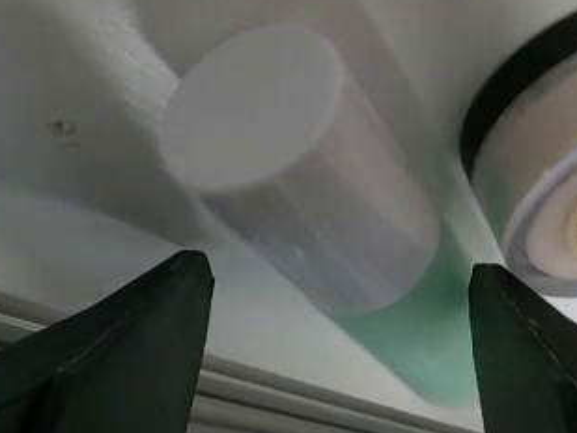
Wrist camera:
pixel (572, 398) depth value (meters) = 0.076
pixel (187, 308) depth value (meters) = 0.137
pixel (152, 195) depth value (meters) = 0.140
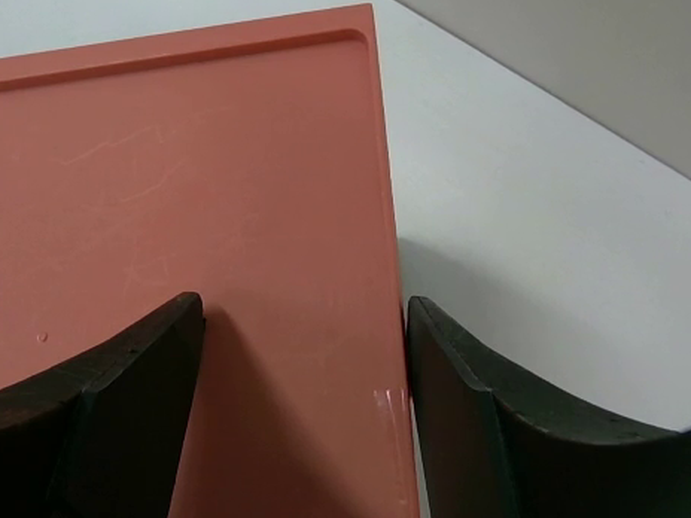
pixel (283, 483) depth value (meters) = 0.137
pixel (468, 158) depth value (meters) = 0.379
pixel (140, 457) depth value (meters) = 0.102
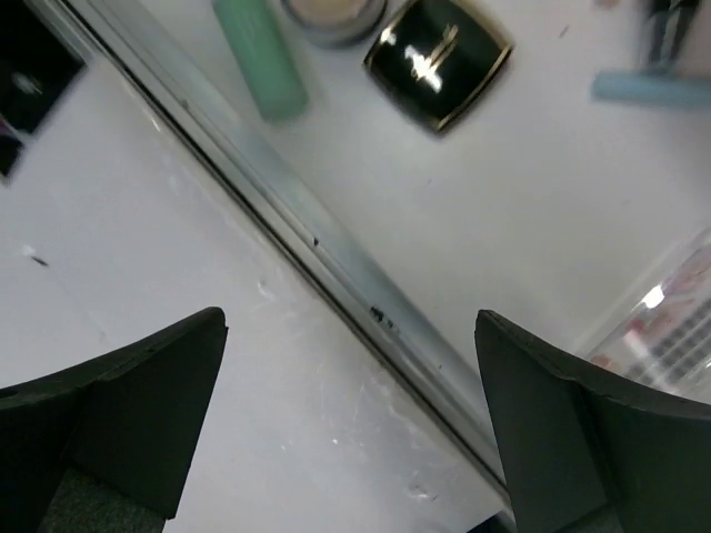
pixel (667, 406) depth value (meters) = 0.067
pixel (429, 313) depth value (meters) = 0.285
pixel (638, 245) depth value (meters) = 0.258
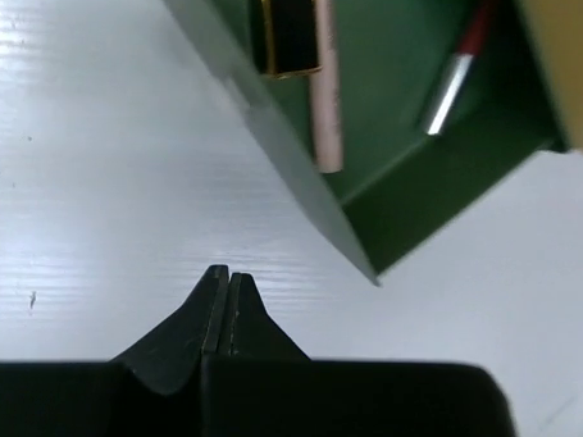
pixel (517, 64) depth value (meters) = 0.264
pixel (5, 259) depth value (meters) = 0.204
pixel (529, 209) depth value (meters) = 0.317
